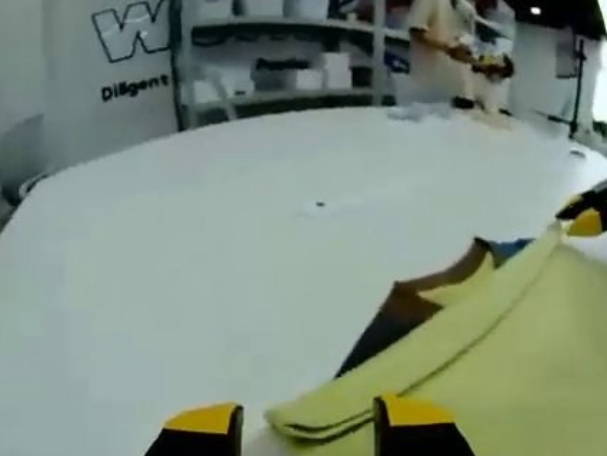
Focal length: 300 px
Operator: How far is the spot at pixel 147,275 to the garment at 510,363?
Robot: approx. 0.292m
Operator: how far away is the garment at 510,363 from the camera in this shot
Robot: approx. 0.146m
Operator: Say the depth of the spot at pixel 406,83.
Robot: approx. 1.187m
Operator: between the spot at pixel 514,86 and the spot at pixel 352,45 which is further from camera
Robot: the spot at pixel 514,86
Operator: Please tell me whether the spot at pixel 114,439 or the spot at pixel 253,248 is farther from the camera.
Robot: the spot at pixel 253,248
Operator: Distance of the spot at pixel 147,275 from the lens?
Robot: approx. 0.242m
